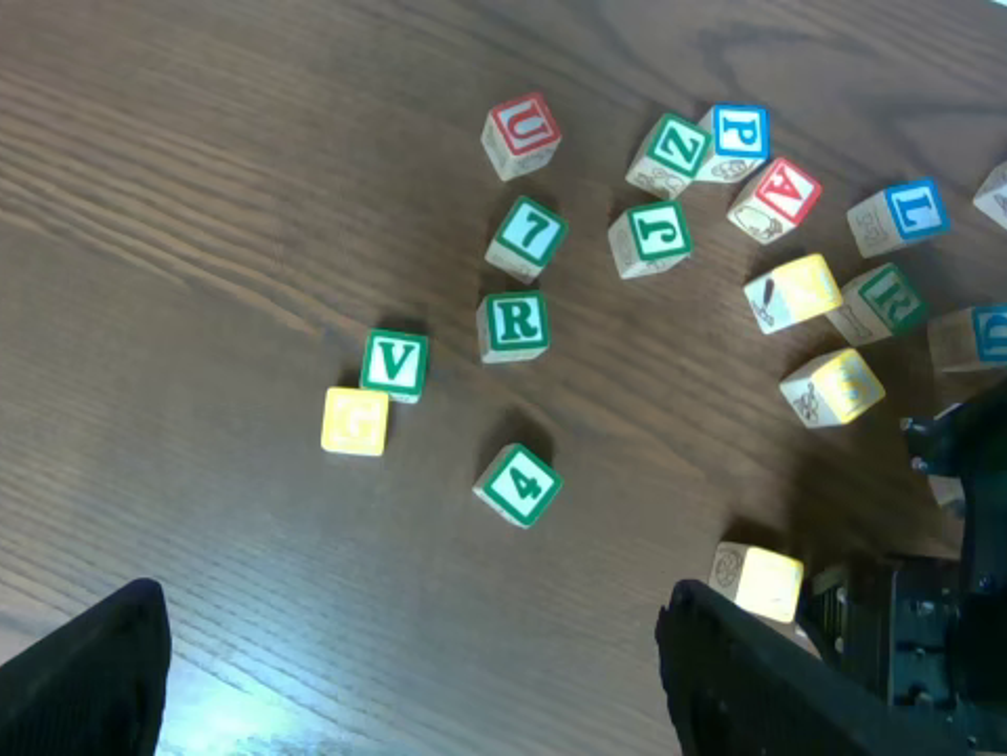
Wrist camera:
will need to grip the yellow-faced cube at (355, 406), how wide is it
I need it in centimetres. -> 3.0
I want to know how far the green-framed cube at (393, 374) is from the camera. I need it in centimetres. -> 33.5
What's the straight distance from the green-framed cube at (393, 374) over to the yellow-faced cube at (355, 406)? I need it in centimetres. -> 2.4
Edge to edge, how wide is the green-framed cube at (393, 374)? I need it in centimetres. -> 3.0
